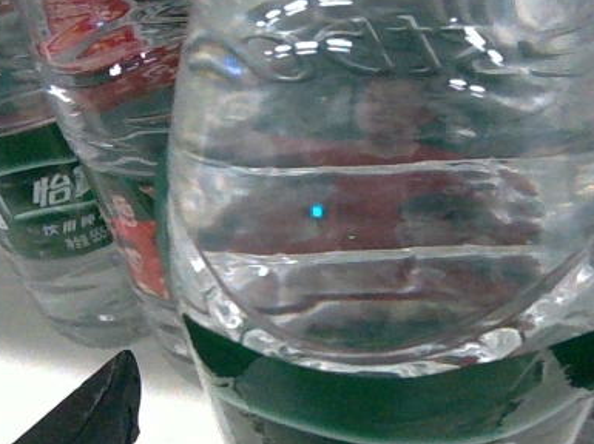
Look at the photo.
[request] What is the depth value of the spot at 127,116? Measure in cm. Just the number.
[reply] 16.0
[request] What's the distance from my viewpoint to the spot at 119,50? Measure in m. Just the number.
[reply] 0.149
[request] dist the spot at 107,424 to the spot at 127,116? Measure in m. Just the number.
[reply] 0.093
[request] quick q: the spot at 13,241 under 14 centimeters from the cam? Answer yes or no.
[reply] no
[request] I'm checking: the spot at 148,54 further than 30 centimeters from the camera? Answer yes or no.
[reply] no
